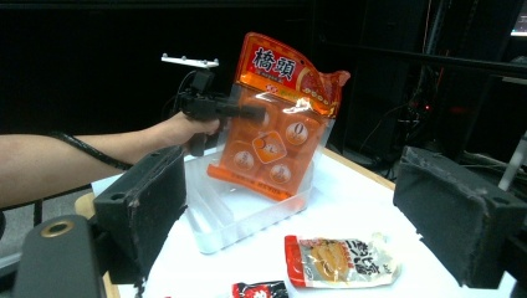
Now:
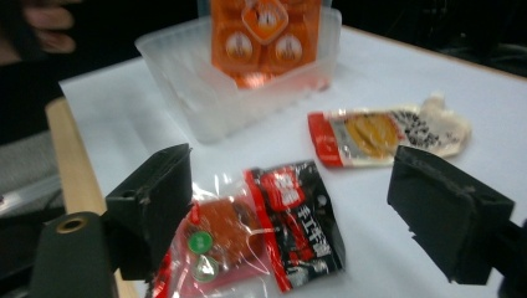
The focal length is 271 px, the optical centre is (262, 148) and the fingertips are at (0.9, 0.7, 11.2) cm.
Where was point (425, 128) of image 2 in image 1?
[370, 258]
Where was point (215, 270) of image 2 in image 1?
out of view
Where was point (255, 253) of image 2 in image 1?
out of view
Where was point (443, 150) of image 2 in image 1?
[379, 279]
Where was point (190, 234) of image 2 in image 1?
out of view
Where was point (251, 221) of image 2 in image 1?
out of view
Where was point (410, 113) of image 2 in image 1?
[360, 244]
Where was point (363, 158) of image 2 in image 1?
[321, 281]
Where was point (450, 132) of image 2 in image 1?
[386, 264]
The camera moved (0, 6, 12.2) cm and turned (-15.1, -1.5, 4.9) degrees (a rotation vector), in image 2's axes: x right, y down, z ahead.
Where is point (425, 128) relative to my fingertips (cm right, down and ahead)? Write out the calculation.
Same point in image 1: (370, 258)
Lens distortion: small
Corrected for the turn = (370, 258) rotated by (15.1, 1.5, -4.9) degrees = (377, 173)
Parallax in x = 377 - 425 = -48 px
Pixels from centre = 377 - 262 = 115 px
Depth = (focal length * move right - pixels from centre * move ahead) / parallax = (271 * 0 - 115 * 12.2) / (-48) = (0 - 1403) / (-48) = -1403 / (-48) = 29.2 cm
Right of the camera = (x - centre x) * depth / focal length = (425 - 262) * 29.2 / 271 = 17.6 cm
Down from the camera = (y - centre y) * depth / focal length = (128 - 148) * 29.2 / 271 = -2.2 cm
From the fingertips = (right, down, depth) - fingertips = (17.6, -2.2, 29.2) - (0.9, 0.7, 11.2) = (16.7, -2.9, 18.0) cm
Between the fingers? no
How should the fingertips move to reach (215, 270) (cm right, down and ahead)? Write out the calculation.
Same point in image 1: out of view, so can't triangulate
Estimated depth ≈ 19.0 cm
Right of the camera = (x - centre x) * depth / focal length = (215 - 262) * 19.0 / 271 = -3.3 cm
Down from the camera = (y - centre y) * depth / focal length = (270 - 148) * 19.0 / 271 = 8.6 cm
From the fingertips = (right, down, depth) - fingertips = (-3.3, 8.6, 19.0) - (0.9, 0.7, 11.2) = (-4.2, 7.9, 7.8) cm
Between the fingers? no
